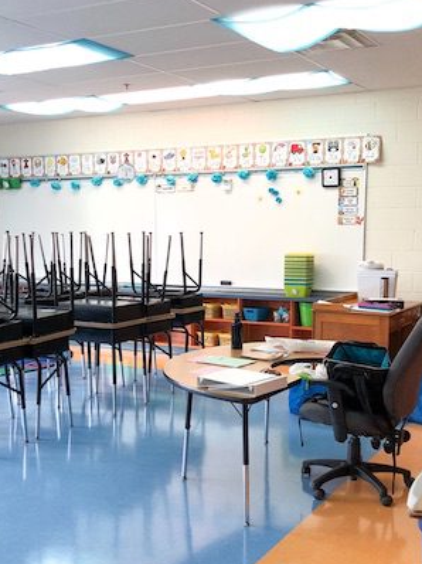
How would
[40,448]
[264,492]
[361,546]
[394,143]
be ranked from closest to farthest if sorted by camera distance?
[361,546] → [264,492] → [40,448] → [394,143]

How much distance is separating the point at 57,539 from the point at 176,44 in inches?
143

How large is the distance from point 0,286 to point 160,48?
147 inches

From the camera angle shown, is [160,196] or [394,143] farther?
[160,196]

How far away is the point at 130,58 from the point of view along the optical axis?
5.81m

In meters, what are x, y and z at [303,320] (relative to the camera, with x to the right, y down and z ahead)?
(0.96, 0.41, 7.46)

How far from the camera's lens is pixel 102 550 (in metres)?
3.13

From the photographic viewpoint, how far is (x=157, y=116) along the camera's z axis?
8.53 metres

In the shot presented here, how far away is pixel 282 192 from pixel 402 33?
2.92 metres

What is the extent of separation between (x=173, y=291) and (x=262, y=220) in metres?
1.31

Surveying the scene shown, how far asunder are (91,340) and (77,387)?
1037mm

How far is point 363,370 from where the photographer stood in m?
3.60

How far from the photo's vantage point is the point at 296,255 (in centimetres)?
743

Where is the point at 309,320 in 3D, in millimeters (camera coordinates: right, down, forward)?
(1015, 406, 7399)

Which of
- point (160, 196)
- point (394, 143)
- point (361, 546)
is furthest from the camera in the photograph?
point (160, 196)

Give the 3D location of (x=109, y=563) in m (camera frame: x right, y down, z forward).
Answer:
(-0.44, 1.22, 3.01)

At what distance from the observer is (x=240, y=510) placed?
360cm

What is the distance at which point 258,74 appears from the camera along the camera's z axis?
6.45 meters

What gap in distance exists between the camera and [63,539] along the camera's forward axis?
10.7 ft

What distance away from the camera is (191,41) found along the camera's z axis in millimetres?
5285

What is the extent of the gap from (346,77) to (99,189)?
3601 mm

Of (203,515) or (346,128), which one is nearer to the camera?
(203,515)

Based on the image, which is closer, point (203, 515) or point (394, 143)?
point (203, 515)
